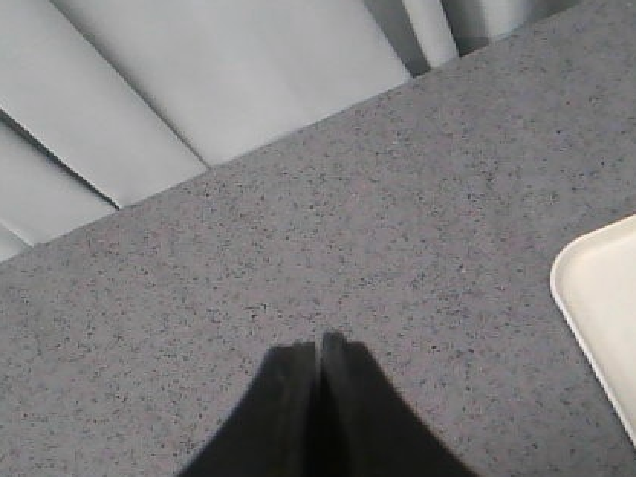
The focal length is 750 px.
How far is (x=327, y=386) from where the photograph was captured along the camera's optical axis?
0.107 m

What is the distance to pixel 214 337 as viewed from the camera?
0.558 meters

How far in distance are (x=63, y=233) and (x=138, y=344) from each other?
6.00 inches

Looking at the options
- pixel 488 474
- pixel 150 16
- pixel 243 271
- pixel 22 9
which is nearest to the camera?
pixel 488 474

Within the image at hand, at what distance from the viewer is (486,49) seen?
61.3 cm

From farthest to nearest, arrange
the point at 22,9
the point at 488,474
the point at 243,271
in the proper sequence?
the point at 243,271 → the point at 22,9 → the point at 488,474

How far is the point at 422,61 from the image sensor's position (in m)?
0.634

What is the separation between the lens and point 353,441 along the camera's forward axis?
0.279ft

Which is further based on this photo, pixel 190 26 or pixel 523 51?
pixel 523 51

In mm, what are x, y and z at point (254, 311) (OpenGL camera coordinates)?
(-47, -54, -558)

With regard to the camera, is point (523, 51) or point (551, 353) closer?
point (551, 353)

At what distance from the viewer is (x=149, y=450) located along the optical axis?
1.727ft

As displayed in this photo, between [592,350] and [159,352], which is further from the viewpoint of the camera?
[159,352]

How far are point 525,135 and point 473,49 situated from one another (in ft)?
0.452

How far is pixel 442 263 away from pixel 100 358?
273 mm

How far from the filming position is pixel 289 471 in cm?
8.0

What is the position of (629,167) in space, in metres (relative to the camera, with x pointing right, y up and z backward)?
(0.211, 0.048, -0.511)

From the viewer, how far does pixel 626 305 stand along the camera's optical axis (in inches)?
18.18

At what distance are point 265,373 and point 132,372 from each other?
484 mm

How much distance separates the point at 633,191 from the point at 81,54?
388 millimetres

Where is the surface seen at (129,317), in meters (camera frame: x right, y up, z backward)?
(-0.149, -0.062, -0.595)

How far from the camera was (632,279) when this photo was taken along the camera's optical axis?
0.468m

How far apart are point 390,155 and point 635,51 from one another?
0.644 feet
